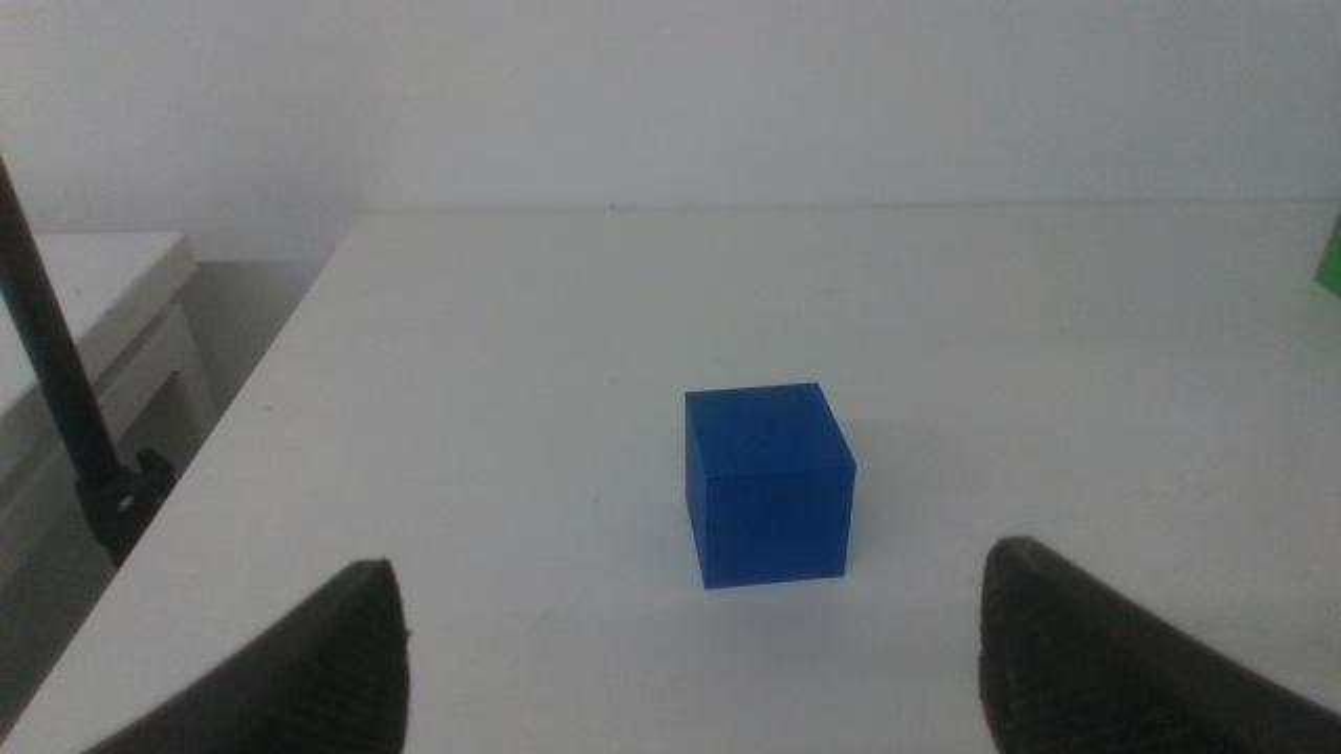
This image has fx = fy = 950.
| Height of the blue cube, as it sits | 5.4 cm. |
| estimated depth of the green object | 52.1 cm. |
